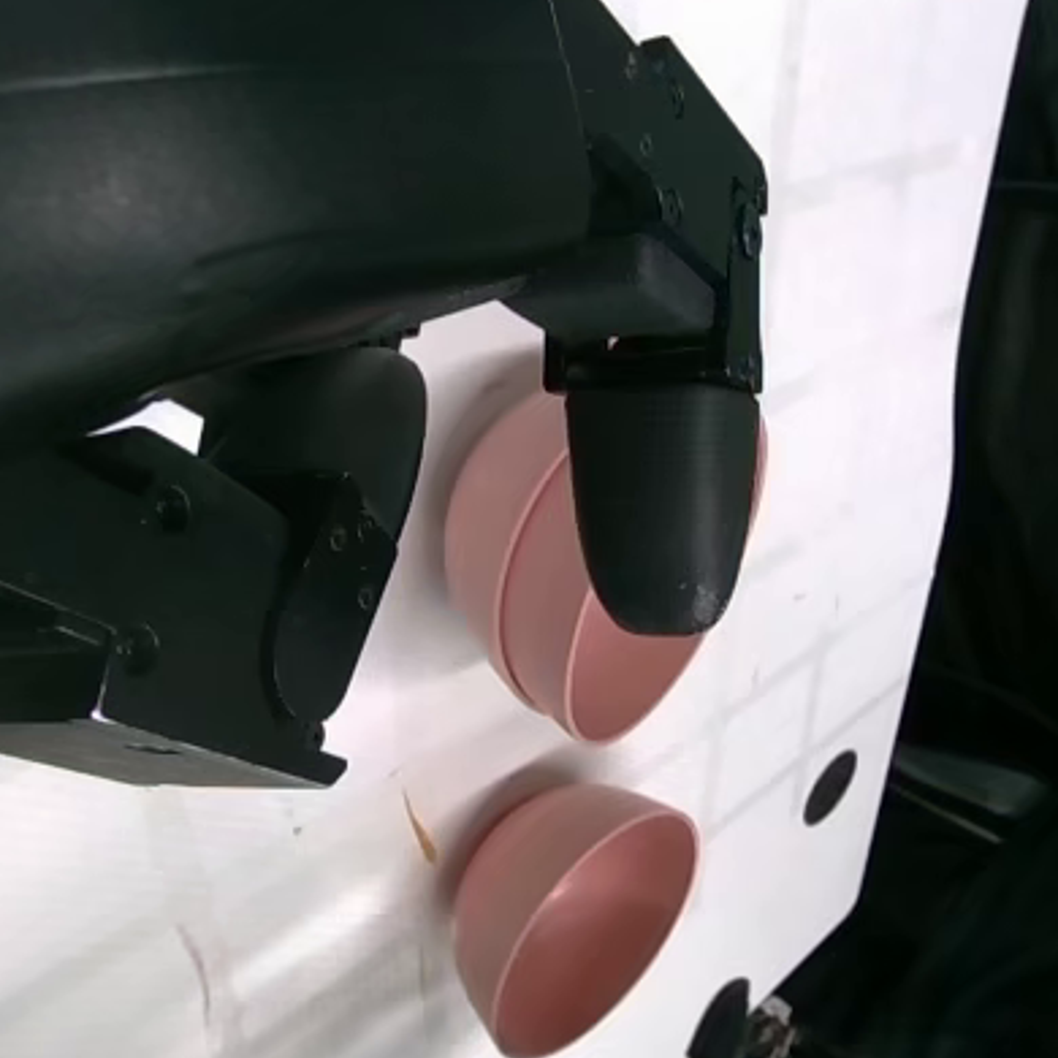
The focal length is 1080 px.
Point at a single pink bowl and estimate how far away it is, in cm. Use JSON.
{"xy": [576, 921], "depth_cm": 49.8}
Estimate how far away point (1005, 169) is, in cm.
86.2
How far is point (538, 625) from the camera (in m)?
0.31
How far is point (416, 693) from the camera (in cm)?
38.8
